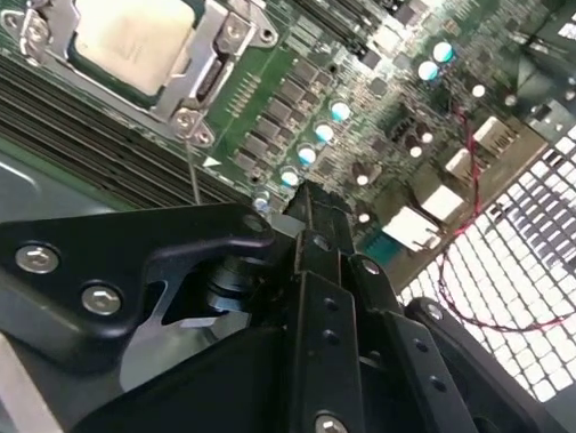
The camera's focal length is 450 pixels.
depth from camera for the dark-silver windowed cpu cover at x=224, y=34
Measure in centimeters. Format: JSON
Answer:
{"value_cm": 19}
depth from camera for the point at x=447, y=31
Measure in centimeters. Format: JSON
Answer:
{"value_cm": 20}
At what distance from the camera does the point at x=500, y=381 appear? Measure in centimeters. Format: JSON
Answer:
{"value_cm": 10}
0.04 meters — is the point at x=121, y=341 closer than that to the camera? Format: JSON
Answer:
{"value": false}
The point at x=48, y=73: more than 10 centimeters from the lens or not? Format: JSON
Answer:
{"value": true}
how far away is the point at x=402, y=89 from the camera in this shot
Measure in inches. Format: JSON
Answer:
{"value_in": 8}
